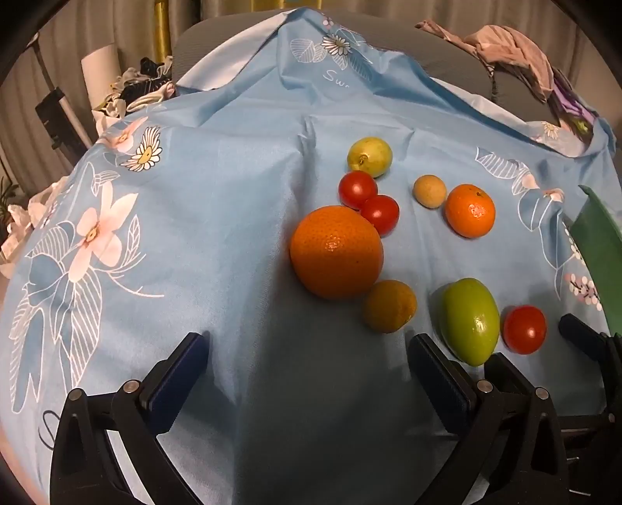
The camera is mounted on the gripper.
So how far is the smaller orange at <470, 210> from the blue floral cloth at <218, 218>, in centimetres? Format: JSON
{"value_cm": 17.2}
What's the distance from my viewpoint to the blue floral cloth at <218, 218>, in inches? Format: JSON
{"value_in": 5.8}
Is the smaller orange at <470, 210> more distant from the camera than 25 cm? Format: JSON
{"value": false}
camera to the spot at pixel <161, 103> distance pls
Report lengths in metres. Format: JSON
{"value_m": 0.298}
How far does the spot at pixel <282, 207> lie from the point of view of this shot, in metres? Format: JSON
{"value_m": 0.117}
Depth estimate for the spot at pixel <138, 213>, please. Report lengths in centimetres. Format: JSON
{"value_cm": 14.4}
